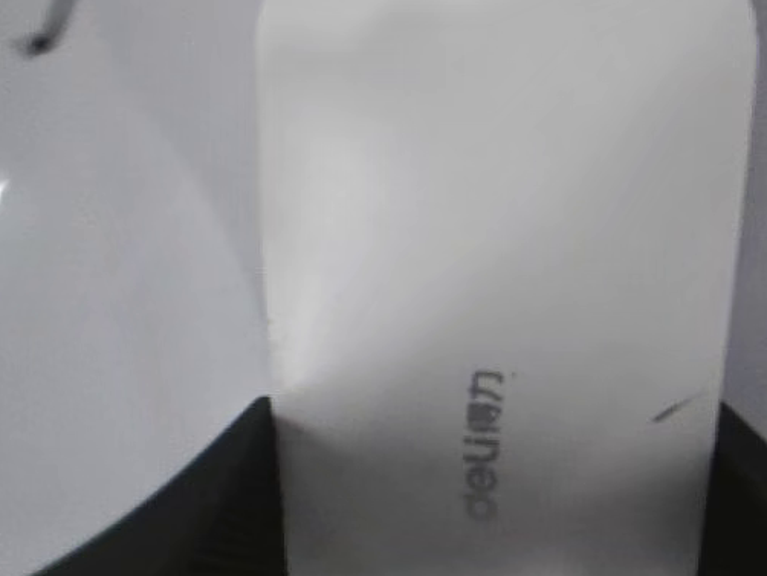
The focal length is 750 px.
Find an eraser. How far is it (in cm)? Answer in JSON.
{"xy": [503, 252], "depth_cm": 9.2}
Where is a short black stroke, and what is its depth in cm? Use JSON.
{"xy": [51, 14], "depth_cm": 12.4}
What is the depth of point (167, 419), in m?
0.15
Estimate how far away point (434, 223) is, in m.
0.09
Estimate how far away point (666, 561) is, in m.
0.10
